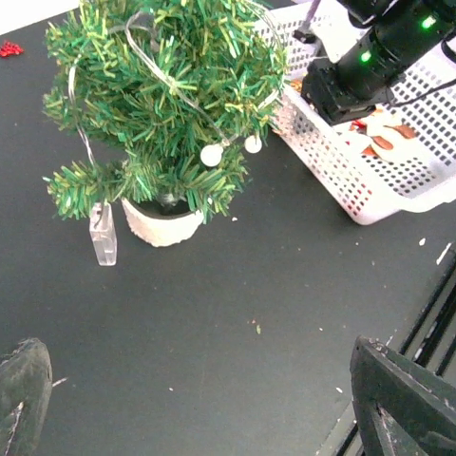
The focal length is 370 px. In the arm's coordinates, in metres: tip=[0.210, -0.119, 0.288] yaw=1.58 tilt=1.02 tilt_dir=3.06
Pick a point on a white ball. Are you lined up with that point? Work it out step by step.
White ball: pixel (211, 156)
Spot straight below the gripper: (156, 436)
Error right in the picture ≈ 0.020 m
Error up in the picture ≈ 0.171 m
Picture right, in the arm's axes = (cos(yaw), sin(yaw)) = (cos(1.58), sin(1.58)) = (-0.009, 1.000)
Picture up, in the arm's axes = (-sin(yaw), cos(yaw)) = (-1.000, -0.009)
Move = error right × picture right + error up × picture up = 0.020 × (-0.009, 1.000) + 0.171 × (-1.000, -0.009) = (-0.171, 0.018) m
Goal = tip + move = (0.210, -0.119) + (-0.171, 0.018) = (0.039, -0.101) m
Distance to move = √((-0.171)² + 0.018²) = 0.172 m
Lined up (within 0.02 m)? 0.172 ≥ 0.02, so no
